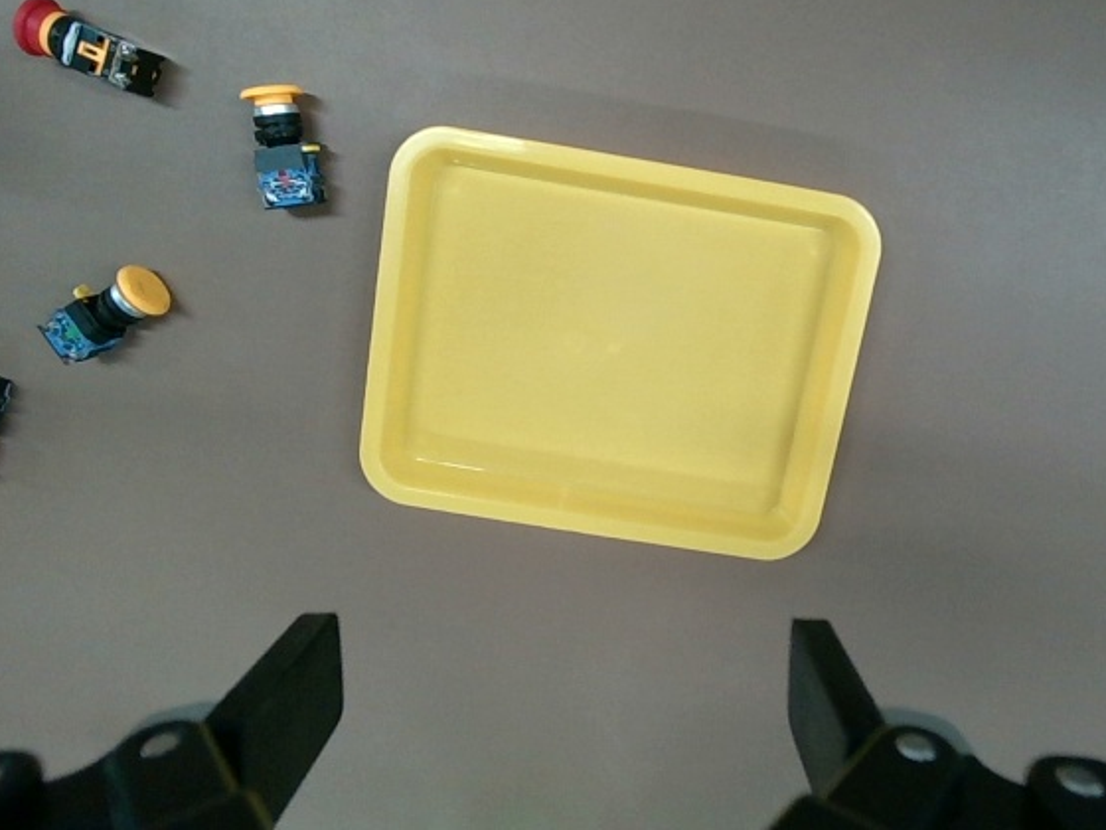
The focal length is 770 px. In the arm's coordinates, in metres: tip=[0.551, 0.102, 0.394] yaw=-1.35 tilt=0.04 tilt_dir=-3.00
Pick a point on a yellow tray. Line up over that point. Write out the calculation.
Yellow tray: at (613, 344)
Spot straight below the gripper: (606, 354)
Error right in the picture ≈ 0.004 m
Error up in the picture ≈ 0.006 m
Picture right, in the arm's axes = (cos(yaw), sin(yaw)) = (cos(-1.35), sin(-1.35)) = (0.219, -0.976)
Picture up, in the arm's axes = (-sin(yaw), cos(yaw)) = (0.976, 0.219)
Move = error right × picture right + error up × picture up = 0.004 × (0.219, -0.976) + 0.006 × (0.976, 0.219) = (0.007, -0.003) m
Target = tip + move = (0.551, 0.102) + (0.007, -0.003) = (0.558, 0.099) m
Length of the move = √(0.007² + (-0.003)²) = 0.008 m
Lined up already (within 0.02 m)? 0.008 < 0.02, so yes
